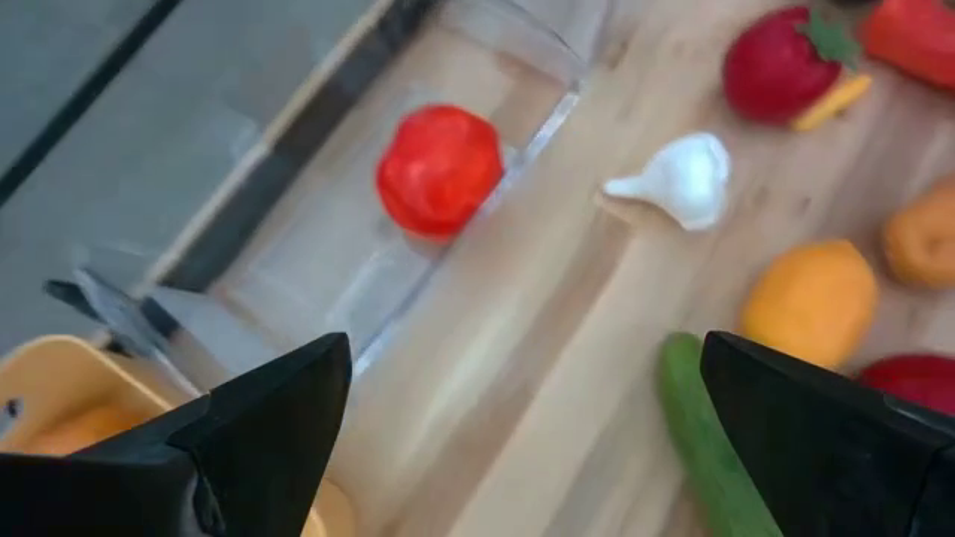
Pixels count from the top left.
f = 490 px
1. Looking from the camera, where would a wedge on the white garlic stop it from drifting sideways into the red fruit near [913, 378], right or left?
right
2. Suppose the red pepper near [910, 24] moved straight down the image without any sideways drift. Would it end up in the right half of the frame?
yes
3. If you pan a magnifier upward starting at the photo's bottom edge, which of the red fruit near [913, 378] or the orange-yellow fruit near [813, 297] does it pass over first?
the red fruit
4. Were this image turned on its side counterclockwise, would the red pepper near [910, 24] be shown above or below the white garlic?
above
5. Picture a shutter sliding down over the image from the top. Which gets covered first: the red fruit near [913, 378] or the white garlic?
the white garlic
